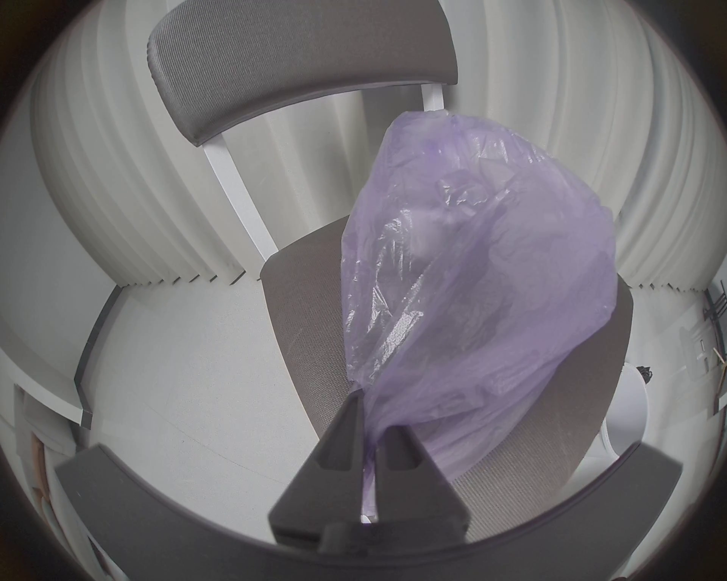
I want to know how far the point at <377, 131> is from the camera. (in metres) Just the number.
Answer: 0.327
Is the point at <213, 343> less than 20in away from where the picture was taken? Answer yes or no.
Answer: No
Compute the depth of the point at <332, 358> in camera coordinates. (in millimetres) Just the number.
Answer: 142
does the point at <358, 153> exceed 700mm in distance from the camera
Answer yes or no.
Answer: No
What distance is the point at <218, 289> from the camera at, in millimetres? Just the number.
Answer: 867
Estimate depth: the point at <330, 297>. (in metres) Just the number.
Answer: 0.177
